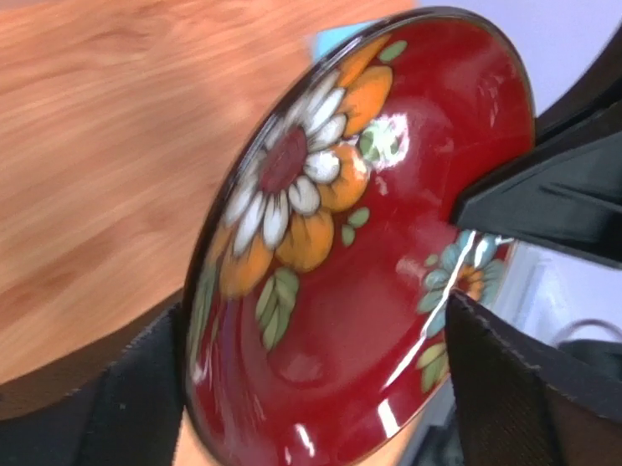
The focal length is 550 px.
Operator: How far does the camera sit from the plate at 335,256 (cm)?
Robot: 16.8
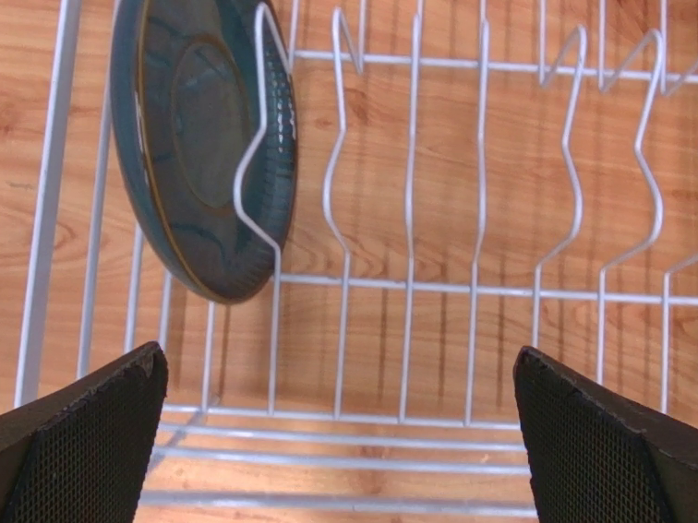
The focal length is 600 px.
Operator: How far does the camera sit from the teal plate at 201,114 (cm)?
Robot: 22.0
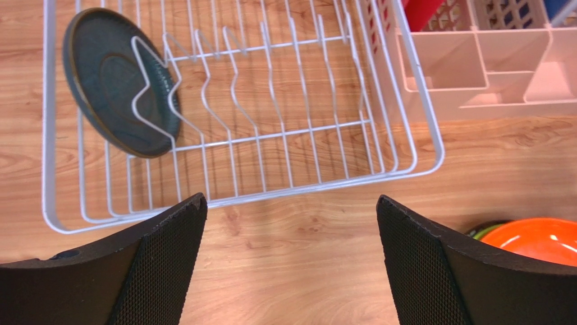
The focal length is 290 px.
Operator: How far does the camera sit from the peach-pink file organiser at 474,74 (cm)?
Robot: 29.7
